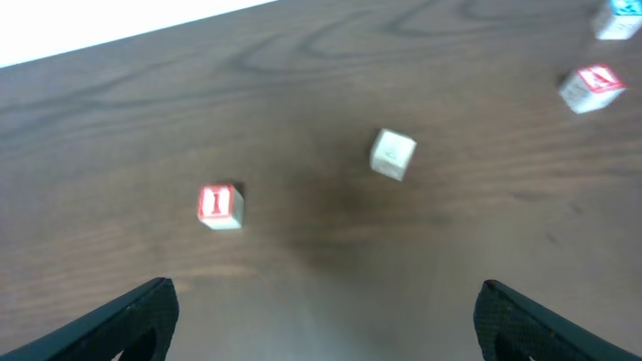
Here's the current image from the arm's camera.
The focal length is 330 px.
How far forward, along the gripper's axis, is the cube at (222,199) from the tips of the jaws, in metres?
0.179 metres

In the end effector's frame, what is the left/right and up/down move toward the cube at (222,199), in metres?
0.089 metres left and 0.068 metres down

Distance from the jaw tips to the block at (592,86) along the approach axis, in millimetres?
240 millimetres

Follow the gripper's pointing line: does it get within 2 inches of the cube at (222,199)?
no

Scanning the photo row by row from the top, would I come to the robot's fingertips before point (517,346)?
yes

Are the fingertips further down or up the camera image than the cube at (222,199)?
down

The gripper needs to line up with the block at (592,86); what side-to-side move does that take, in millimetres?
252 millimetres right

